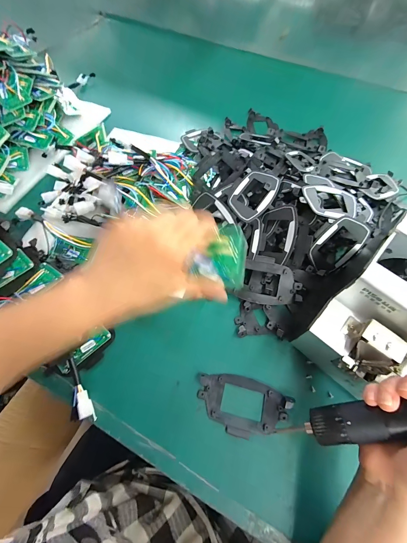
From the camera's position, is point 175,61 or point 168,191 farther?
point 175,61

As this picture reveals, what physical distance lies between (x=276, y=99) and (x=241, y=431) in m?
0.99

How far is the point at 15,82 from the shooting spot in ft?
1.56

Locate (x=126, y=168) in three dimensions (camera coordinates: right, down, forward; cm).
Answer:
(-13.9, -18.6, 45.9)

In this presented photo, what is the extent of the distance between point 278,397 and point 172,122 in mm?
879

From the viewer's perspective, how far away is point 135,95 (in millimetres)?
754

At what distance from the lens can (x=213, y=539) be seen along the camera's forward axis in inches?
14.43

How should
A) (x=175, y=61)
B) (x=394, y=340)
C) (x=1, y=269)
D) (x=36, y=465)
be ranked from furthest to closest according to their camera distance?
(x=175, y=61) → (x=36, y=465) → (x=1, y=269) → (x=394, y=340)

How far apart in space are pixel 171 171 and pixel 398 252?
0.36m

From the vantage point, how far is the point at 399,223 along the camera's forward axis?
296 mm

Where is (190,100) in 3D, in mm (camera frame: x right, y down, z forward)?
(-43, -571, 847)

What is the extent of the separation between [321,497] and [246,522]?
3.57 inches

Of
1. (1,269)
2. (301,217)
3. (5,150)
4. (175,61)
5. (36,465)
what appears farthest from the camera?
(175,61)

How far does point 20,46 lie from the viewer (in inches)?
19.08

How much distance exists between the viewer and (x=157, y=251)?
0.718ft

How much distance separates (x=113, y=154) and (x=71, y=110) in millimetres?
280

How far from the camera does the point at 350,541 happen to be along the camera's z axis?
0.740ft

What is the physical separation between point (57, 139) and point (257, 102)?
0.68 meters

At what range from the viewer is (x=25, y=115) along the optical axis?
1.586ft

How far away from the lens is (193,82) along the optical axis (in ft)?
2.69

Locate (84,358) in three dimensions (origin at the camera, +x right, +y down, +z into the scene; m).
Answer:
(-0.164, 0.121, 0.351)

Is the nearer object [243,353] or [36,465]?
[243,353]

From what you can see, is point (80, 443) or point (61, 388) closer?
point (61, 388)
